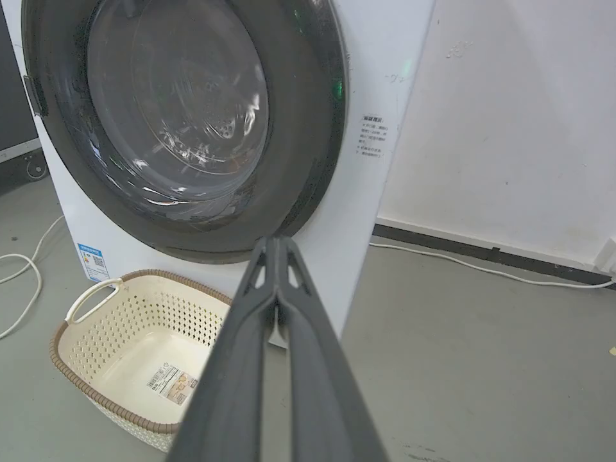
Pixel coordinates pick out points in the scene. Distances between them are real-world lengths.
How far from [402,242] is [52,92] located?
3.147ft

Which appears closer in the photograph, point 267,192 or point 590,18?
point 267,192

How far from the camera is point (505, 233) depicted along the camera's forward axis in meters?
0.961

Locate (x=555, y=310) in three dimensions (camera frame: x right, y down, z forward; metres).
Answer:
(0.638, 0.207, 0.874)

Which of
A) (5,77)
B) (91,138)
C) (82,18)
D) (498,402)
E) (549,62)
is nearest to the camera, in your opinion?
(82,18)

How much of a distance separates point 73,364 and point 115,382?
109 mm

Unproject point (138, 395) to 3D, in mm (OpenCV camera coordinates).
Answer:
(-306, 299, 531)

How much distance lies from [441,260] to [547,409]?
44.8 centimetres

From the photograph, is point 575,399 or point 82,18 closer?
point 82,18

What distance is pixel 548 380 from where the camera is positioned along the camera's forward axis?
69.5 centimetres

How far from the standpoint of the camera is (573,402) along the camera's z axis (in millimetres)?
659

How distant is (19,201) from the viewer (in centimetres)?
100.2

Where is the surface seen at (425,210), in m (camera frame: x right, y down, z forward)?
(0.347, -0.062, 0.985)

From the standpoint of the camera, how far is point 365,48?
337 millimetres

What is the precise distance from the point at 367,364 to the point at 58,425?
0.582 metres

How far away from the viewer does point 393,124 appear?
368 millimetres

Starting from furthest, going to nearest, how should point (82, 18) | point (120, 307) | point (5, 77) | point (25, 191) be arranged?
point (25, 191), point (5, 77), point (120, 307), point (82, 18)

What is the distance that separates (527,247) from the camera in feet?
3.173

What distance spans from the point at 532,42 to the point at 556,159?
0.951 feet

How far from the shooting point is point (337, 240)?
0.467m

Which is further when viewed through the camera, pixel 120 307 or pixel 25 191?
pixel 25 191

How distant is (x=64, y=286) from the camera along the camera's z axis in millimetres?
714

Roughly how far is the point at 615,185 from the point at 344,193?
0.835 m
